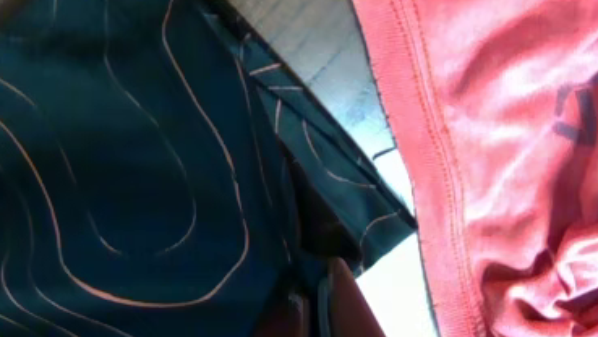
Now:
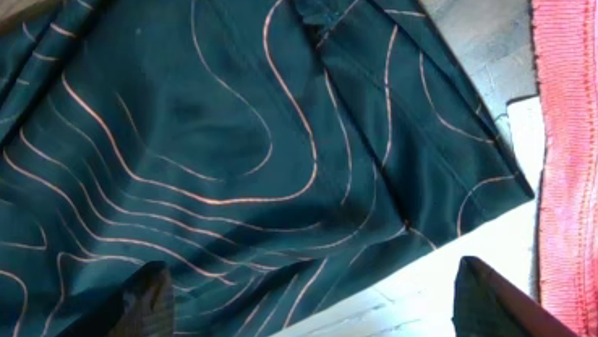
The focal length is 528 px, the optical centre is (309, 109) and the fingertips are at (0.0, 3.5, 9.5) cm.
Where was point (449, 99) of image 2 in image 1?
[333, 154]
